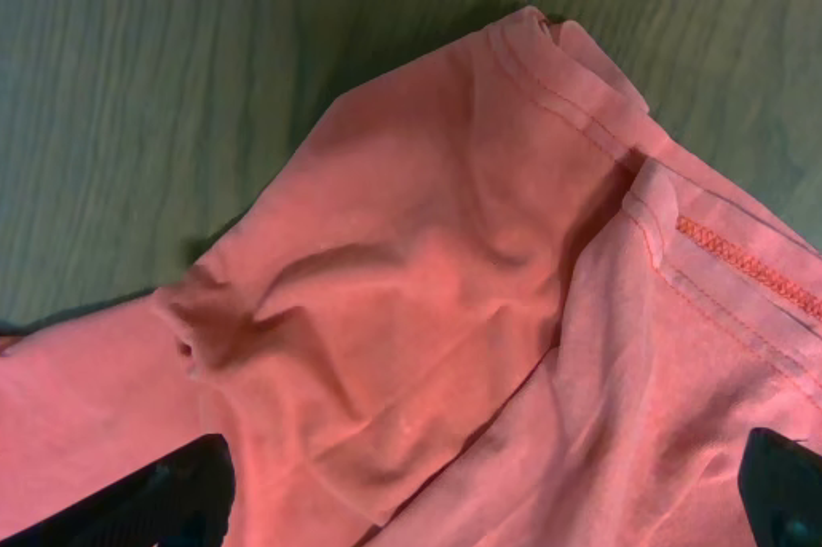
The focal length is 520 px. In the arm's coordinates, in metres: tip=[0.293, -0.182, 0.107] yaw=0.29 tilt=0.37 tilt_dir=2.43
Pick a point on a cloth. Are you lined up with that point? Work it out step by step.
Cloth: at (498, 321)
Where the gripper would land: (542, 339)
Gap right in the picture ≈ -0.018 m
Gap up in the picture ≈ 0.006 m
Picture right, in the arm's axes = (cos(yaw), sin(yaw)) = (cos(0.29), sin(0.29)) = (0.958, 0.286)
Picture up, in the arm's axes = (-sin(yaw), cos(yaw)) = (-0.286, 0.958)
Move = gap right × picture right + gap up × picture up = -0.018 × (0.958, 0.286) + 0.006 × (-0.286, 0.958) = (-0.019, 0.001) m
Goal = tip + move = (0.293, -0.182) + (-0.019, 0.001) = (0.274, -0.181) m
Distance to move = √((-0.019)² + 0.001²) = 0.019 m
Lined up (within 0.02 m)? 0.019 < 0.02, so yes
